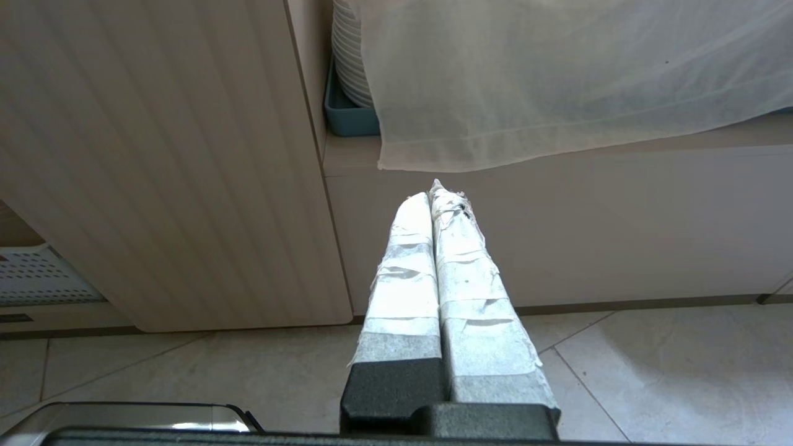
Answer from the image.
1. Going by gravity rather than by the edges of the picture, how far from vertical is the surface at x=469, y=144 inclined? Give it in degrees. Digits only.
35
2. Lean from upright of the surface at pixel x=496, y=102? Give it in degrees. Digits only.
26
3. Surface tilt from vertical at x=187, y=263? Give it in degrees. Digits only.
2
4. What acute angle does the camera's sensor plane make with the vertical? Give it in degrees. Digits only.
48
